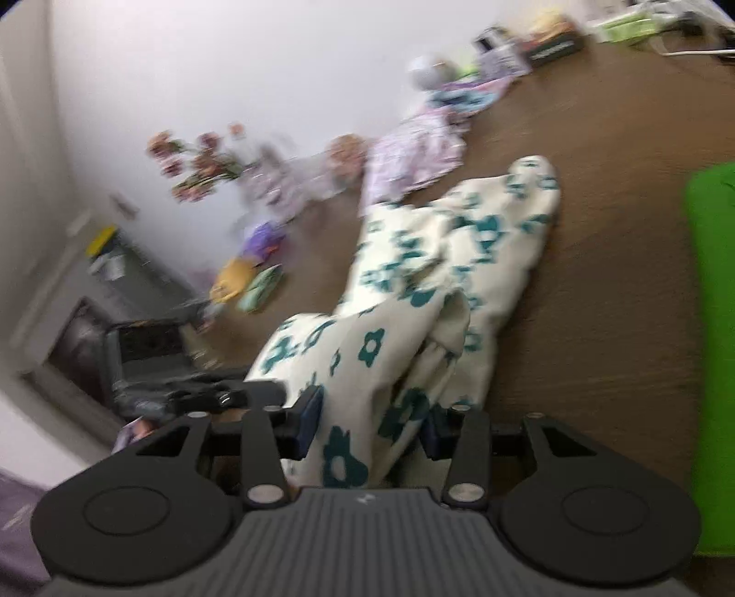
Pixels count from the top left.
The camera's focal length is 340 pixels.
(1) is pixel 258,108 nearer to camera compared to the table at 611,285
Return a boolean.
Solution: false
(2) is pixel 552,510 nearer to camera compared to pixel 622,430
Return a boolean.
Solution: true
(3) is pixel 526,317 nearer to camera compared to pixel 593,446
Return a boolean.
Solution: false
